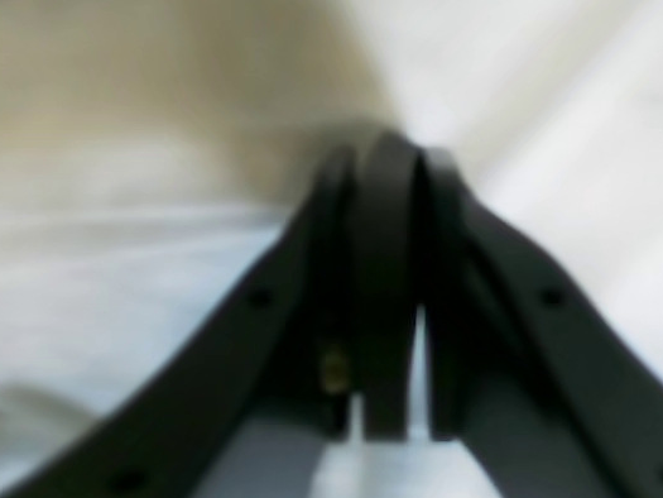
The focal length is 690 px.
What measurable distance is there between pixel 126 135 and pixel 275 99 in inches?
1.09

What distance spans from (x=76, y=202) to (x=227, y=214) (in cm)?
2.8

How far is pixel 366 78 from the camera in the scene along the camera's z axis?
0.119m

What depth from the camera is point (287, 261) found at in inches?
3.62

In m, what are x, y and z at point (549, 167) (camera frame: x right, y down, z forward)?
(0.042, -0.015, 0.127)

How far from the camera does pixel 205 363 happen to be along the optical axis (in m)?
0.076

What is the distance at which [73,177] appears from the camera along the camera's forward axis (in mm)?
131

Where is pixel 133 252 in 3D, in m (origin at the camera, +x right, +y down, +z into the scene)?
(-0.036, 0.000, 0.132)

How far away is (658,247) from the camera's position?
13.1 cm

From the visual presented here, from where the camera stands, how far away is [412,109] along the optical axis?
4.69 inches

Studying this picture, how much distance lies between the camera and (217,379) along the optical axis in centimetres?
7.3

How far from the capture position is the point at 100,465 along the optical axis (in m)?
0.063

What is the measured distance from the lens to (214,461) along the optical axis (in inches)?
2.50

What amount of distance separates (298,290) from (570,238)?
68 mm

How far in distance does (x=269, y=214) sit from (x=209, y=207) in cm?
1.1

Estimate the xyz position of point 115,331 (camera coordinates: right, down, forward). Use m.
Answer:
(-0.039, 0.015, 0.134)

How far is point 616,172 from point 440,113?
0.125ft
